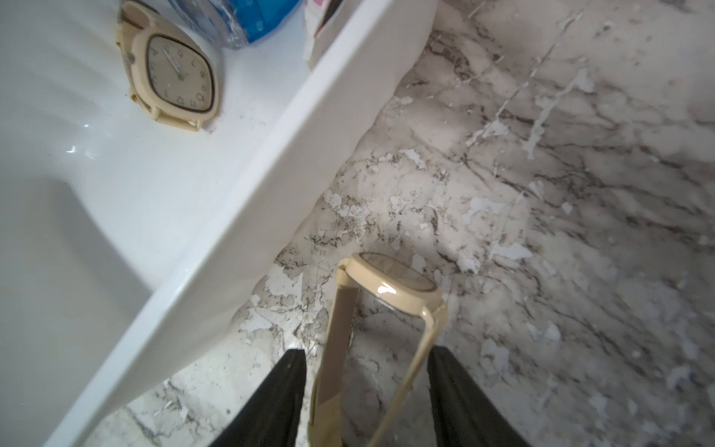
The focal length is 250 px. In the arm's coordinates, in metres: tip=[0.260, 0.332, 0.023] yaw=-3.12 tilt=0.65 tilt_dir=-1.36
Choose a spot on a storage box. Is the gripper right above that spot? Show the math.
Storage box: pixel (231, 216)
Spot straight below the gripper: (364, 352)
Gap right in the image ~ -0.023 m
Gap up in the image ~ 0.045 m
Image right, in the arm's axes = (cos(yaw), sin(yaw)) = (cos(-3.12), sin(-3.12)) = (-1.000, -0.022)
Image up, in the arm's axes = (-sin(yaw), cos(yaw)) = (0.022, -1.000)
Move = gap right * image right + gap up * image up = -0.023 * (-1.000, -0.022) + 0.045 * (0.022, -1.000) = (0.024, -0.044) m
Goal = tip + move = (0.260, 0.332) + (0.024, -0.044) = (0.284, 0.288) m
Length of the move = sqrt(0.024**2 + (-0.044)**2) = 0.050 m
Lined up (within 0.02 m)? 0.050 >= 0.02, so no
